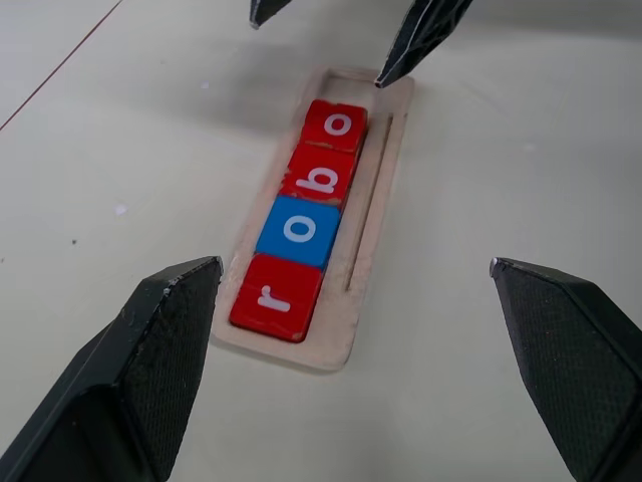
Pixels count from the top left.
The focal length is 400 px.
Input: distance camera the spot at (441, 235)
Give it in millimetres. No need to be exact.
Output: 182 millimetres
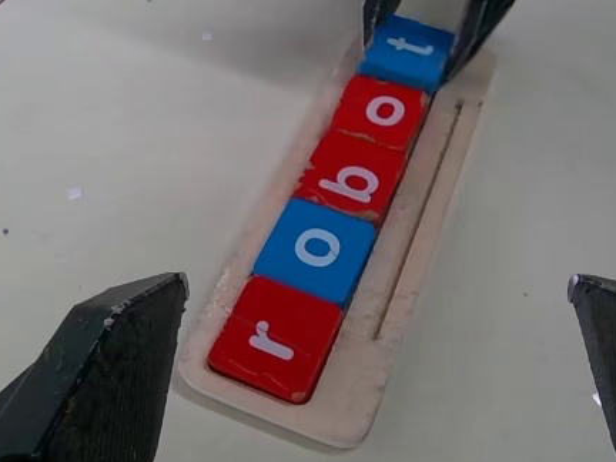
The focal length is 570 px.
Input: distance camera the spot at (340, 310)
Give it in millimetres. No need to be exact.
Output: 171 millimetres
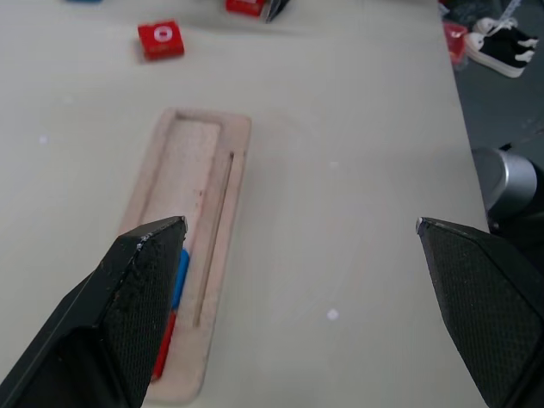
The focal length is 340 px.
Input: distance camera the spot at (276, 111)
Give it in millimetres. No need to be exact.
Output: 238 millimetres
